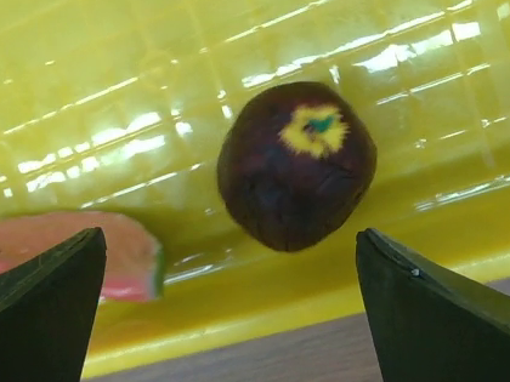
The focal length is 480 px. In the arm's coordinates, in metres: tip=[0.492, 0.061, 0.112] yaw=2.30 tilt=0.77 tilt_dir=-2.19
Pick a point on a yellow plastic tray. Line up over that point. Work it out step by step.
Yellow plastic tray: pixel (137, 16)
Spot straight below the gripper: (250, 212)
Offset right in the picture ≈ -0.067 m
Offset up in the picture ≈ 0.088 m
Picture right, in the arm's axes = (cos(yaw), sin(yaw)) = (cos(2.30), sin(2.30)) = (-0.666, 0.746)
Picture up, in the arm's axes = (-sin(yaw), cos(yaw)) = (-0.746, -0.666)
Move = offset right × picture right + offset up × picture up = -0.067 × (-0.666, 0.746) + 0.088 × (-0.746, -0.666) = (-0.021, -0.109) m
New position = tip + move = (0.492, 0.061) + (-0.021, -0.109) = (0.471, -0.048) m
Length of the move = √((-0.021)² + (-0.109)²) = 0.111 m
Already lined up (within 0.02 m)? 0.111 ≥ 0.02, so no
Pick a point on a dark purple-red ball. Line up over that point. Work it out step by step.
Dark purple-red ball: pixel (298, 166)
Spot straight below the gripper: (250, 212)
Offset right in the picture ≈ 0.019 m
Offset up in the picture ≈ 0.019 m
Picture right, in the arm's axes = (cos(yaw), sin(yaw)) = (cos(2.30), sin(2.30)) = (-0.666, 0.746)
Picture up, in the arm's axes = (-sin(yaw), cos(yaw)) = (-0.746, -0.666)
Move = offset right × picture right + offset up × picture up = 0.019 × (-0.666, 0.746) + 0.019 × (-0.746, -0.666) = (-0.027, 0.002) m
New position = tip + move = (0.492, 0.061) + (-0.027, 0.002) = (0.465, 0.063) m
Length of the move = √((-0.027)² + 0.002²) = 0.027 m
Already lined up (within 0.02 m)? 0.027 ≥ 0.02, so no
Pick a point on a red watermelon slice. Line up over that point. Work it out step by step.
Red watermelon slice: pixel (4, 252)
Spot straight below the gripper: (250, 212)
Offset right in the picture ≈ -0.120 m
Offset up in the picture ≈ -0.027 m
Picture right, in the arm's axes = (cos(yaw), sin(yaw)) = (cos(2.30), sin(2.30)) = (-0.666, 0.746)
Picture up, in the arm's axes = (-sin(yaw), cos(yaw)) = (-0.746, -0.666)
Move = offset right × picture right + offset up × picture up = -0.120 × (-0.666, 0.746) + (-0.027) × (-0.746, -0.666) = (0.100, -0.072) m
New position = tip + move = (0.492, 0.061) + (0.100, -0.072) = (0.592, -0.011) m
Length of the move = √(0.100² + (-0.072)²) = 0.123 m
Already lined up (within 0.02 m)? 0.123 ≥ 0.02, so no
